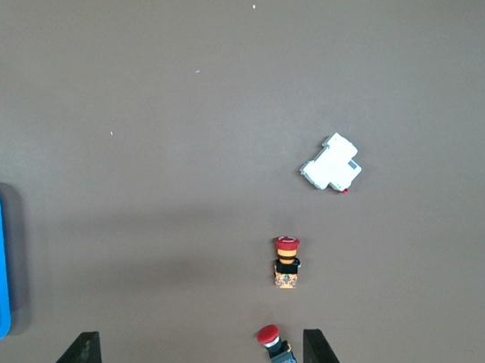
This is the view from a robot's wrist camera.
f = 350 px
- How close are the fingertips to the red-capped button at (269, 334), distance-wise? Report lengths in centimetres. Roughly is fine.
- Around 42 centimetres to the red-capped button at (269, 334).
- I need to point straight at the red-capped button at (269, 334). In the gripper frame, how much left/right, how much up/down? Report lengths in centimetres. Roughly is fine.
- It's 9 centimetres right and 18 centimetres down in the gripper's frame.
